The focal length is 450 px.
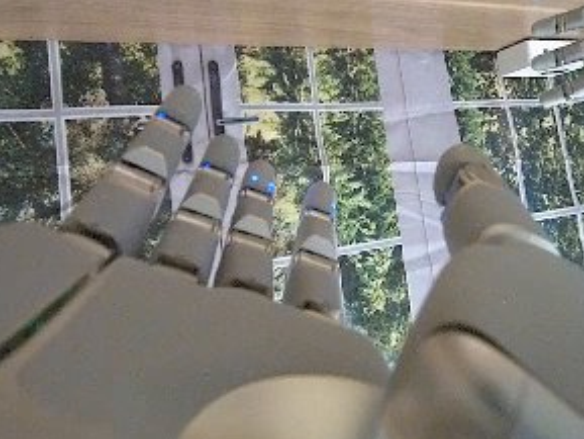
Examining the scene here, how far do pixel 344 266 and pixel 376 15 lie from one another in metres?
0.323

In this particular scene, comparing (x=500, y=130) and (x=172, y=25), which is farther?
(x=500, y=130)

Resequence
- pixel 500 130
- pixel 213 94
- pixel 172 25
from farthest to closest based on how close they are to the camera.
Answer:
pixel 500 130, pixel 213 94, pixel 172 25

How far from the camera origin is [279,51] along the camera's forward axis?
2.080ft

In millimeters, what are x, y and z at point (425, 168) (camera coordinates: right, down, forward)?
(220, -78, 719)

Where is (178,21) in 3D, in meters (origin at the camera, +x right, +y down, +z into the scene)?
(-0.130, -0.213, 0.512)

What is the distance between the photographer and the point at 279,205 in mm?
624

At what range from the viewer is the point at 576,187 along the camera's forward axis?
2.770 ft

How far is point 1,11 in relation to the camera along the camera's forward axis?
0.445 meters

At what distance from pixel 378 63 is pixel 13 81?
0.499 metres

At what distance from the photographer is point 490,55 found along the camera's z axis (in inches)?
31.13

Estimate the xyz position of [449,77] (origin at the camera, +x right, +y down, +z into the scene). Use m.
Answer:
(0.276, -0.229, 0.753)

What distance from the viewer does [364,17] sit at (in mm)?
558

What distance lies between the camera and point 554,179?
827 millimetres

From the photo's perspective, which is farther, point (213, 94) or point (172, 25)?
point (213, 94)

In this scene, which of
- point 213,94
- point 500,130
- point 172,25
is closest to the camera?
point 172,25

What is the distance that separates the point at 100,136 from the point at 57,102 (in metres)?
0.058

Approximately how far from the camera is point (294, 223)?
63.0cm

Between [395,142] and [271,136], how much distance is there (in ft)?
0.679

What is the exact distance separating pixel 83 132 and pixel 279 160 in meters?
0.247

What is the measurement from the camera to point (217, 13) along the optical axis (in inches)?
19.72

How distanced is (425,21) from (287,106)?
0.221 meters
